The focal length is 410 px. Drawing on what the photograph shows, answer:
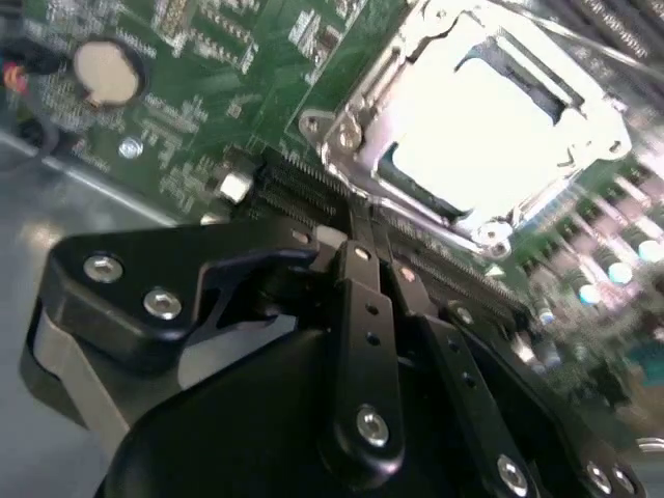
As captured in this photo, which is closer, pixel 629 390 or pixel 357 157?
pixel 357 157

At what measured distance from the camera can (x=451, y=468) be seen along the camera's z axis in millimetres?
68

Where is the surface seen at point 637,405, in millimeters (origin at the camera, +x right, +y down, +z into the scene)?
(148, 76, 195)

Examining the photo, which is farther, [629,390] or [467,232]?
[629,390]

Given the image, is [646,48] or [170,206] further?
[170,206]

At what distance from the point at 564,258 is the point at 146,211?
0.172 m

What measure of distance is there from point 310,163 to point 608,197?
116mm

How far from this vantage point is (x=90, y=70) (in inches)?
5.29

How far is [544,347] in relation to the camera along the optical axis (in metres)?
0.206

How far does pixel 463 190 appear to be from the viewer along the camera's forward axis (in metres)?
0.151

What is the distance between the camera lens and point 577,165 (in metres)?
0.148

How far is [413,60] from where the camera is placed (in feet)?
0.421

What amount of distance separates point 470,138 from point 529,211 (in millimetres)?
42

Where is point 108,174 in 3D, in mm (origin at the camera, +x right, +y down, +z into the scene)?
(-88, -29, 162)

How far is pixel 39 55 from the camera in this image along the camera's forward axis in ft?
0.431

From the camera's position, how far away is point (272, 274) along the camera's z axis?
0.342 ft

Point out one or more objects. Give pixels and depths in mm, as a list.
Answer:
- green board [209,62]: 137 mm
- cpu cover [348,129]: 142 mm
- round coin battery [107,71]: 134 mm

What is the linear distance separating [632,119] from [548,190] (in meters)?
0.035
